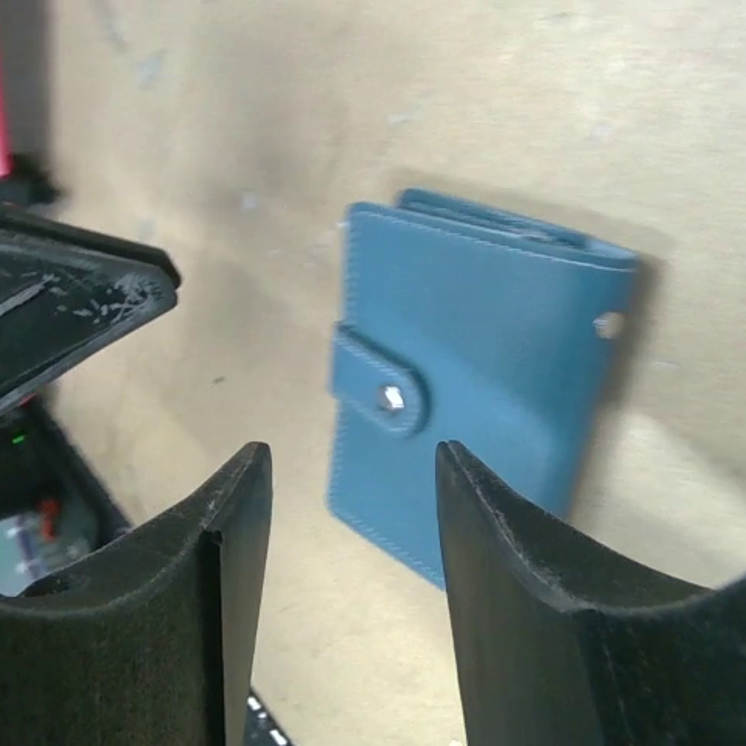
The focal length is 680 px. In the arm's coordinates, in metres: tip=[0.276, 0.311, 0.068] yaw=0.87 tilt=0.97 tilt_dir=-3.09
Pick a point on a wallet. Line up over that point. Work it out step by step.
Wallet: pixel (485, 294)
Spot straight below the gripper: (468, 413)
Offset right in the image ≈ 0.005 m
Offset up in the image ≈ 0.032 m
Image right, in the arm's axes = (cos(yaw), sin(yaw)) = (cos(0.87), sin(0.87)) = (0.645, 0.764)
Image up, in the arm's axes = (-sin(yaw), cos(yaw)) = (-0.764, 0.645)
Move = offset right · image right + offset up · image up = 0.005 · (0.645, 0.764) + 0.032 · (-0.764, 0.645) = (-0.021, 0.024) m
New position = tip + move = (0.276, 0.311) + (-0.021, 0.024) = (0.255, 0.335) m
Length of the move = √((-0.021)² + 0.024²) = 0.032 m
Lined up already (within 0.02 m)? 0.032 ≥ 0.02, so no
